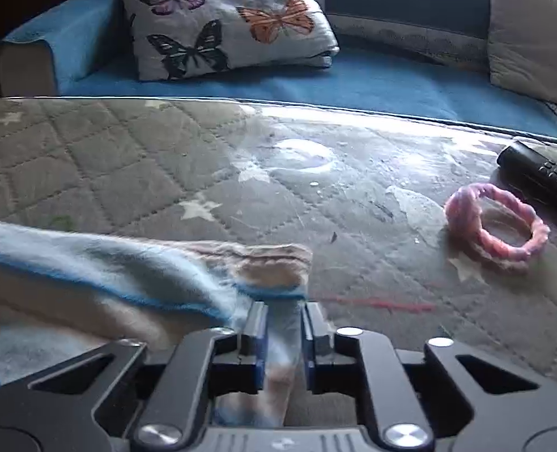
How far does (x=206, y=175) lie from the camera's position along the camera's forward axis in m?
0.274

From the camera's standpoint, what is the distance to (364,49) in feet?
4.780

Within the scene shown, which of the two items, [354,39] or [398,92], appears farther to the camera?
[354,39]

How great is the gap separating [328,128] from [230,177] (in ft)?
0.335

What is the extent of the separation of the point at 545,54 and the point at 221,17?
1.242 m

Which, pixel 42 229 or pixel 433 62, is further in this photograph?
pixel 433 62

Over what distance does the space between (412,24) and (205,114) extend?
1.434m

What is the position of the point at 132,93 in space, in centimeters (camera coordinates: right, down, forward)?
(-40.2, -36.0, 107.0)

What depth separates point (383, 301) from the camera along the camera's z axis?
0.208 metres

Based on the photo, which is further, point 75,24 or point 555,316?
point 75,24

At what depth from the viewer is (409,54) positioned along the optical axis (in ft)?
4.877

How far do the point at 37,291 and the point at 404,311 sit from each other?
184 mm

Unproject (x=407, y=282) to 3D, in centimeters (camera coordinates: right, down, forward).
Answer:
(6.9, 3.1, 21.8)

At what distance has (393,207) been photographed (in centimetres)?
26.4

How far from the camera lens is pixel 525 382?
2.72 inches

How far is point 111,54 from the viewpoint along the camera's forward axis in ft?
4.071

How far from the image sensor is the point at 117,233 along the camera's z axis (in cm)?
23.0
